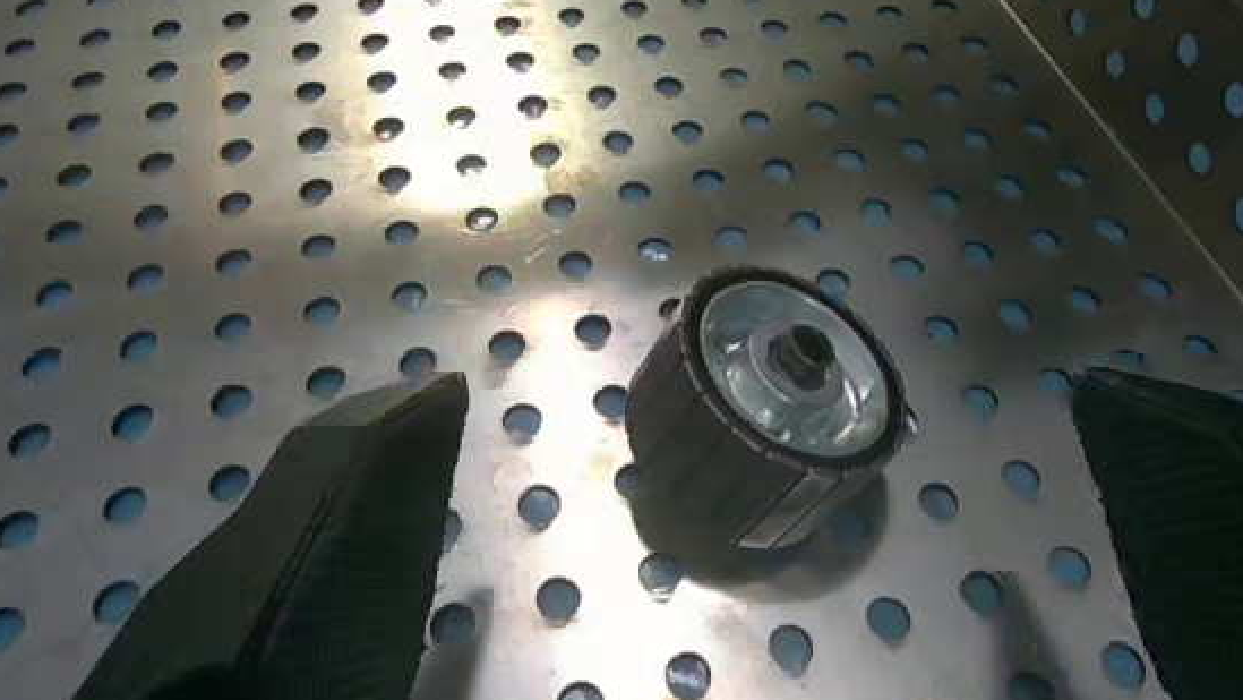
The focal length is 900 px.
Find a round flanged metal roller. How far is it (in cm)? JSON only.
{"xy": [768, 406], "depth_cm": 11.7}
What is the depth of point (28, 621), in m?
0.119
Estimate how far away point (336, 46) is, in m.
0.196
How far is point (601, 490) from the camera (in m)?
0.136
